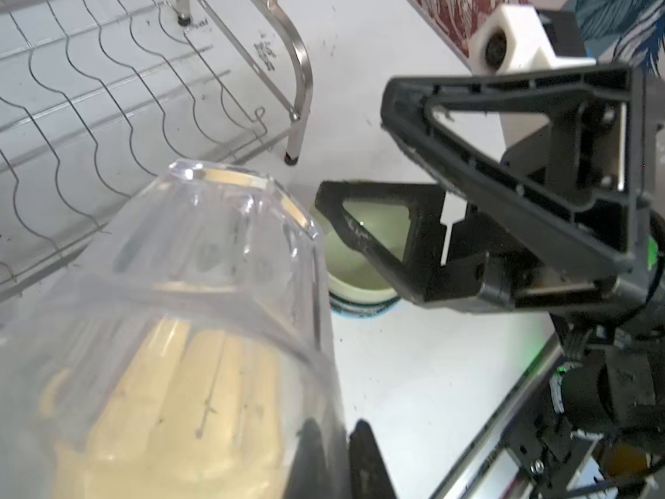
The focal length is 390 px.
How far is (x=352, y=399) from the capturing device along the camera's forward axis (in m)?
0.395

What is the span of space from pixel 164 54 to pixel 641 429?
23.60 inches

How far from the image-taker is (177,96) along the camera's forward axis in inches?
17.88

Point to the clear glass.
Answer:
[201, 307]

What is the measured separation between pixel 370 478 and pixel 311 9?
0.615m

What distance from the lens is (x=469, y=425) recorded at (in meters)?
0.419

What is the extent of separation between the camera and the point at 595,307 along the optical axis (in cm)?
14.5

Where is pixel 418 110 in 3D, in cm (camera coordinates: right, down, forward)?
(2.7, -4.1, 12.0)

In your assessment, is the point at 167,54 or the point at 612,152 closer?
the point at 612,152

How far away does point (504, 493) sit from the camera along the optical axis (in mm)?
406

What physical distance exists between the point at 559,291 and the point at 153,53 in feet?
1.633

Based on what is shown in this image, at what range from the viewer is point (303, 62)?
347 mm

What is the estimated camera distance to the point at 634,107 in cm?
11.7

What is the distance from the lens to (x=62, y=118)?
410mm

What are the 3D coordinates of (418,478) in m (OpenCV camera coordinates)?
(0.080, 0.198, 0.389)

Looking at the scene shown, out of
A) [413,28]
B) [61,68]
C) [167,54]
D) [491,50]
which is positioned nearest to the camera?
[491,50]

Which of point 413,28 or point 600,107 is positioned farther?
point 413,28

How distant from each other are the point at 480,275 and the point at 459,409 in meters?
0.286
